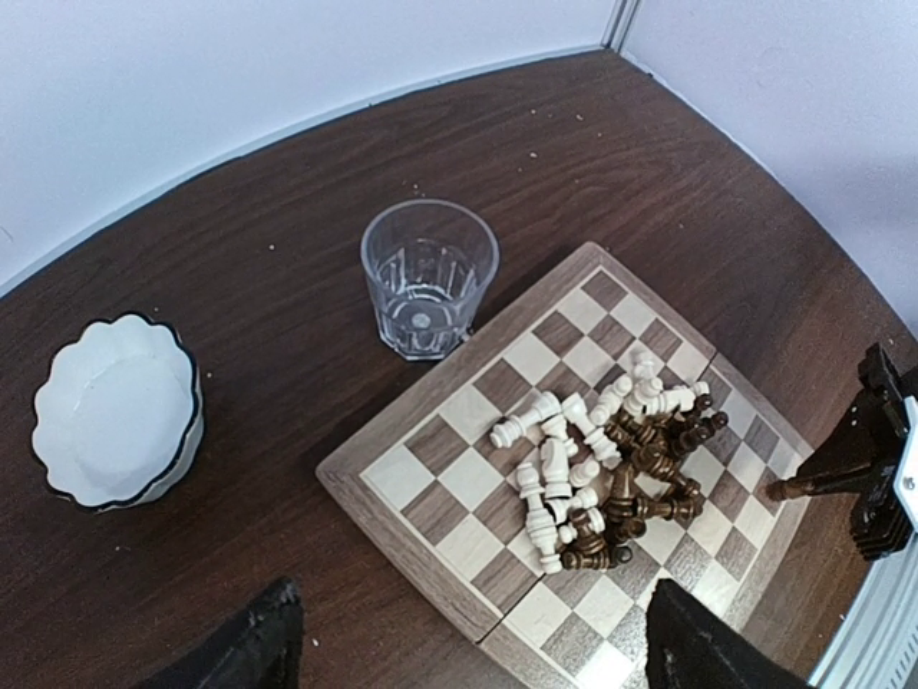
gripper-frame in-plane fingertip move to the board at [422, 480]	Left by 1.3 inches / down by 3.9 inches.
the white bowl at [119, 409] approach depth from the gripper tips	7.1 inches.
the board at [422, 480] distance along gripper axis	6.6 inches.
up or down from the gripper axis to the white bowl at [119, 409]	Down.
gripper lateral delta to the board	Left by 1.3 inches.
